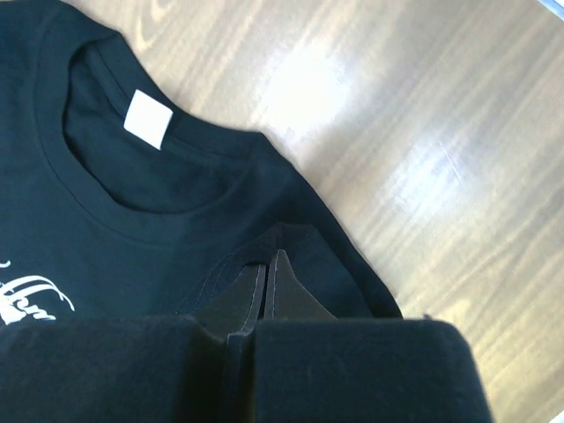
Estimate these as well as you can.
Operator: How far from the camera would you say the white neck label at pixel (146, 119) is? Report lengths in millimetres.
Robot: Depth: 223 mm.
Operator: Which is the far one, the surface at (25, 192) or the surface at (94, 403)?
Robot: The surface at (25, 192) is more distant.
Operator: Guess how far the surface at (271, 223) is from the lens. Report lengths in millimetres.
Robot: About 248 mm from the camera.
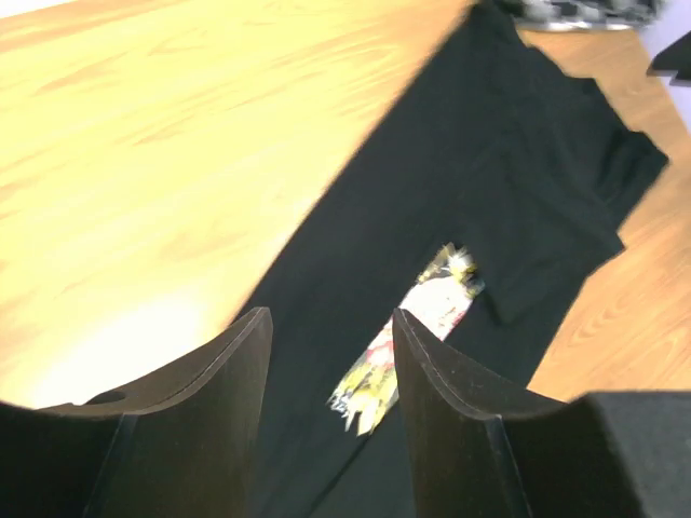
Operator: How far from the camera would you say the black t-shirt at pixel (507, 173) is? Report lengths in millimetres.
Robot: Depth: 469 mm.
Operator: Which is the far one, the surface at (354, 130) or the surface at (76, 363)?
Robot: The surface at (354, 130) is more distant.
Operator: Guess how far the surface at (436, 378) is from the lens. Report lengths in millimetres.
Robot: About 85 mm from the camera.
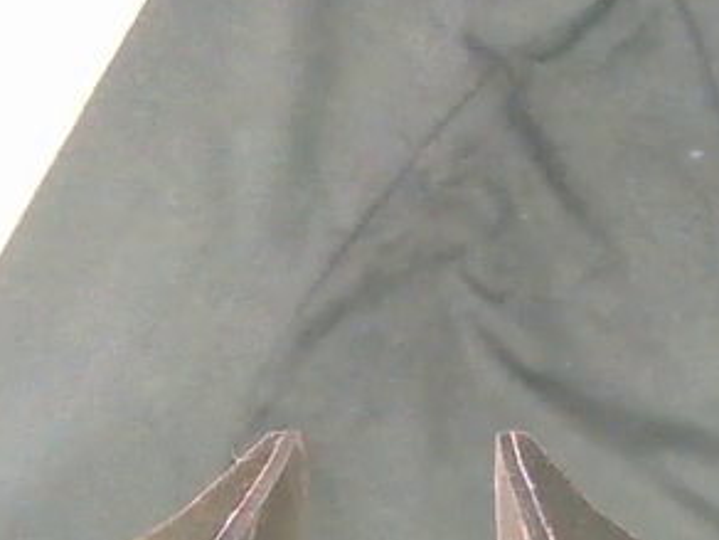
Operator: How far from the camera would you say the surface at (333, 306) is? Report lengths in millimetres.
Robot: Depth: 323 mm.
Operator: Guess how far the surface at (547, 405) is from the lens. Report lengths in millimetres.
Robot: About 308 mm from the camera.
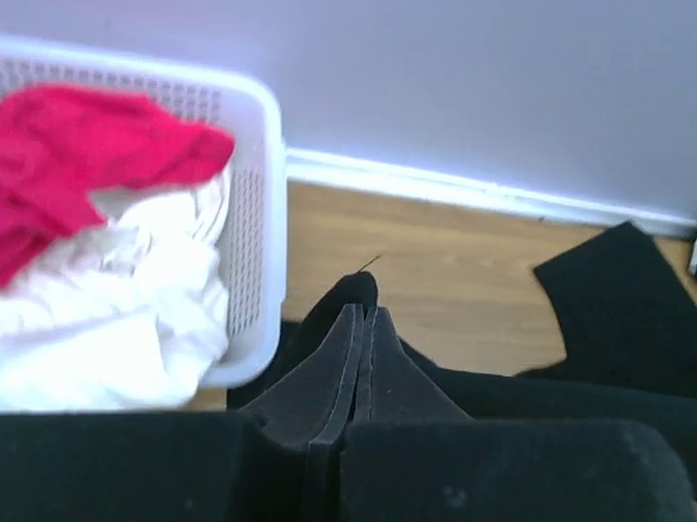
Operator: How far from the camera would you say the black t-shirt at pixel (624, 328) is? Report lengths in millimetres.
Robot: Depth: 621 mm.
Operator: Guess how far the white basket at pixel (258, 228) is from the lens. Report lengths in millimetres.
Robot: About 455 mm from the camera.
